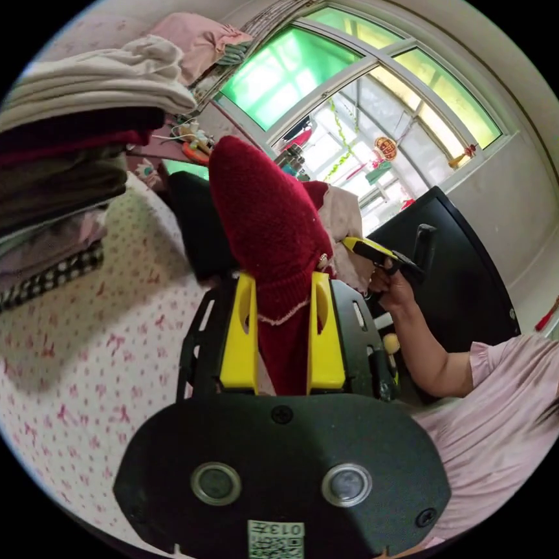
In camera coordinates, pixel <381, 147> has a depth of 1830 mm.
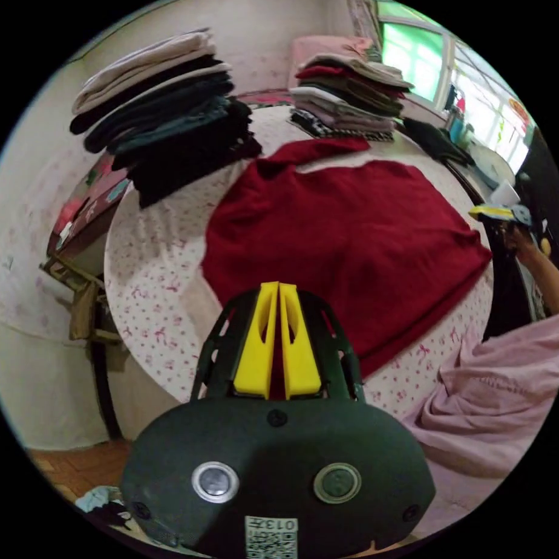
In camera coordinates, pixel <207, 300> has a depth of 285 mm.
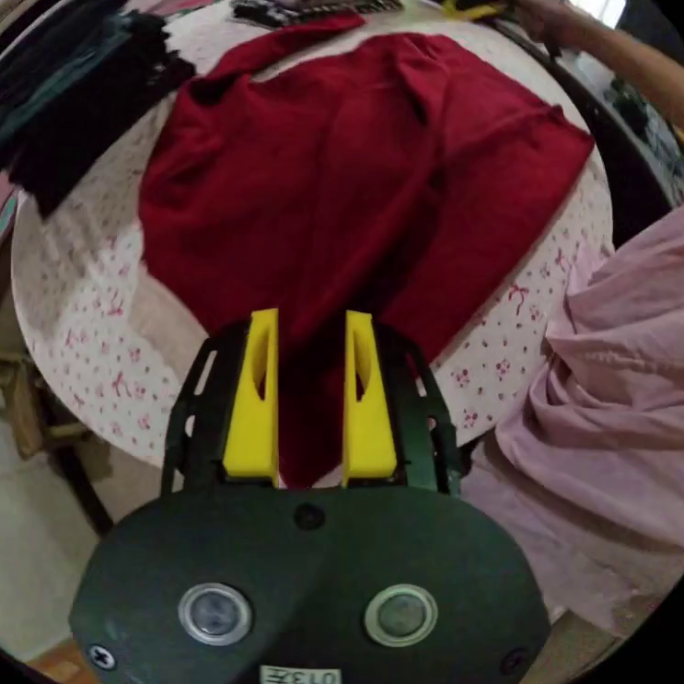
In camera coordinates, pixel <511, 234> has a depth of 250 mm.
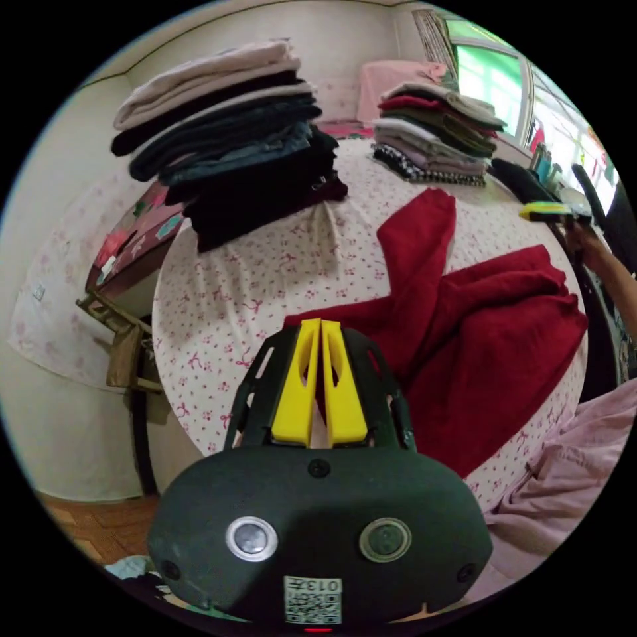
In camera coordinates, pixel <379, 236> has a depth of 347 mm.
